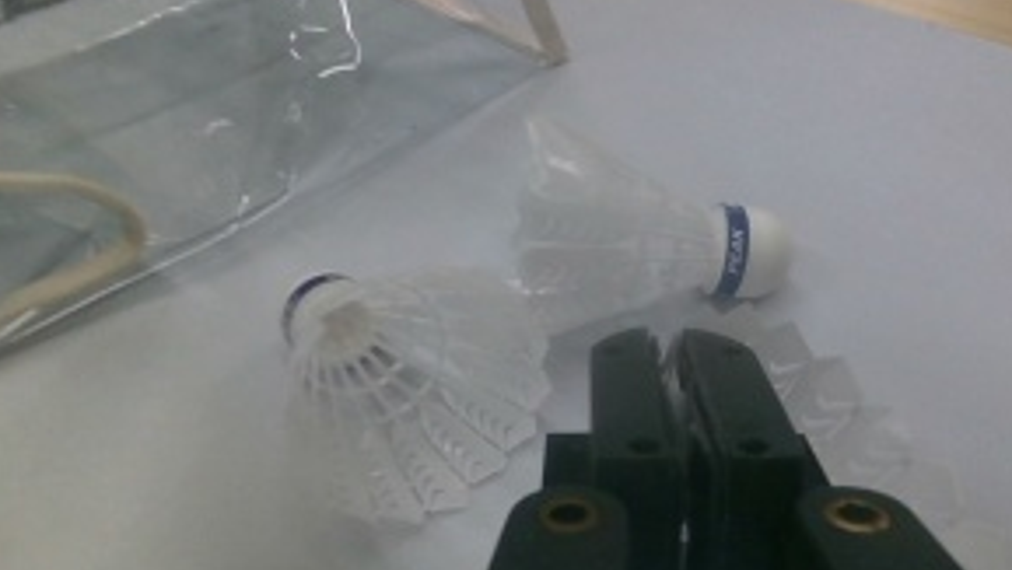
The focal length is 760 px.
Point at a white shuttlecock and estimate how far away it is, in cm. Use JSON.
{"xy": [414, 347], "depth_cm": 21.2}
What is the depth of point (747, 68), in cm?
30.6
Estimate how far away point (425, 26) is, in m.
0.35
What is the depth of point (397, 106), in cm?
30.9
